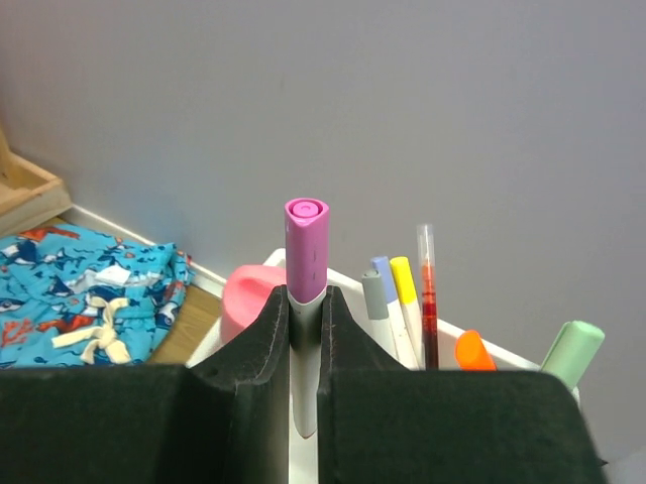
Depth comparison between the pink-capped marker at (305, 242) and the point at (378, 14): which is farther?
The point at (378, 14).
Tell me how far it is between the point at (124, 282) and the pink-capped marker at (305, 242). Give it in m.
0.505 meters.
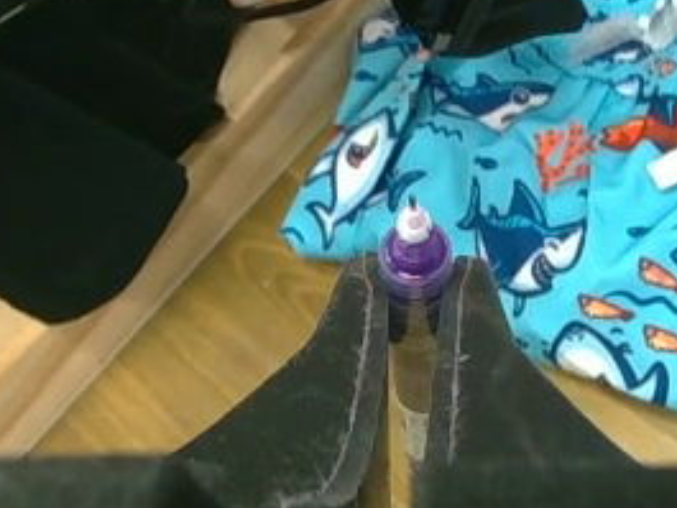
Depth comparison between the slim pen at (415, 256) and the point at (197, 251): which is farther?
The point at (197, 251).
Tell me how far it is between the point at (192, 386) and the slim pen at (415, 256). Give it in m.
0.445 meters.
